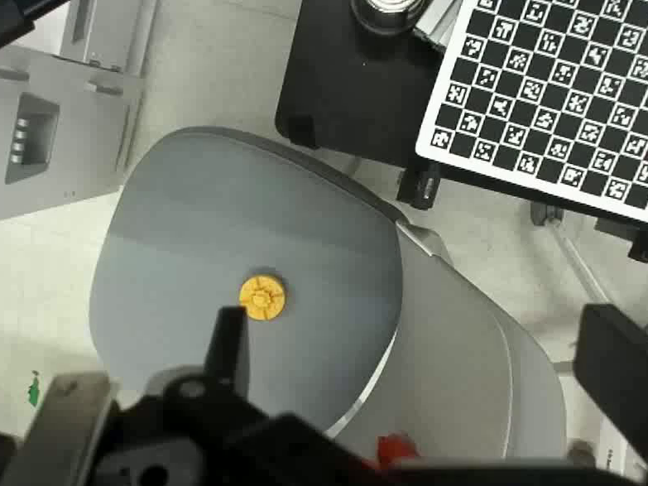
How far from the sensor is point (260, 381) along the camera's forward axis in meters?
0.998

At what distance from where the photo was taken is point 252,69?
1.360 meters

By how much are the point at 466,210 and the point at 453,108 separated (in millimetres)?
826

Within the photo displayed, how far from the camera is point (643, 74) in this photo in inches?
22.21

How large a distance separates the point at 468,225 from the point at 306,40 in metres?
0.843

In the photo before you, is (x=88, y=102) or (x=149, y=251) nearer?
(x=149, y=251)

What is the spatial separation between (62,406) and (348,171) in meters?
1.286

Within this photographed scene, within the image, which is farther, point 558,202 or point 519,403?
point 558,202

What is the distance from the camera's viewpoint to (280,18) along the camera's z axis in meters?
1.337

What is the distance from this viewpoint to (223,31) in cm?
135.0

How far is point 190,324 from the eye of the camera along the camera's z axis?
0.991m

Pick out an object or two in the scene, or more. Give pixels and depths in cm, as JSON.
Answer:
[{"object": "yellow disc", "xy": [263, 296], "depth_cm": 96.5}, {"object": "checkered board", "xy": [624, 98], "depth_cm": 57.0}]

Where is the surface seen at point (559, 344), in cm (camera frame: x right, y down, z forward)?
(55.0, 23.9, 142.6)

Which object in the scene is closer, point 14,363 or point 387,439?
point 387,439

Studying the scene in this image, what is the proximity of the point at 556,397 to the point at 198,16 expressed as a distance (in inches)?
44.53

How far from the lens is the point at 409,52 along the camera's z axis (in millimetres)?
633

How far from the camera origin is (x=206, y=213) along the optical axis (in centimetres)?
97.6

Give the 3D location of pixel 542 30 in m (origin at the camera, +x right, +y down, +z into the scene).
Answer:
(0.198, -0.193, 0.564)
